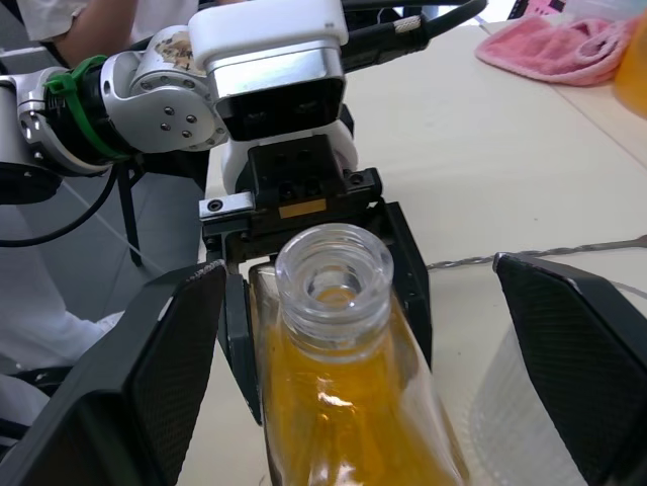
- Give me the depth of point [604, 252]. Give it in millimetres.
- From the viewpoint of this photo, point [604, 252] is 282 millimetres away.
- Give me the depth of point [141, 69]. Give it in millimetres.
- From the viewpoint of this photo, point [141, 69] is 213 millimetres away.
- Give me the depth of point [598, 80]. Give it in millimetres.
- From the viewpoint of this photo, point [598, 80] is 443 millimetres away.
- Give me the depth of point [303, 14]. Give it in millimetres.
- From the viewpoint of this photo, point [303, 14] is 106 millimetres away.
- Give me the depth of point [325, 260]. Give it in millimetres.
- From the viewpoint of this photo, point [325, 260] is 105 millimetres away.
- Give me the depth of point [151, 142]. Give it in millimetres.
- From the viewpoint of this photo, point [151, 142] is 235 millimetres away.
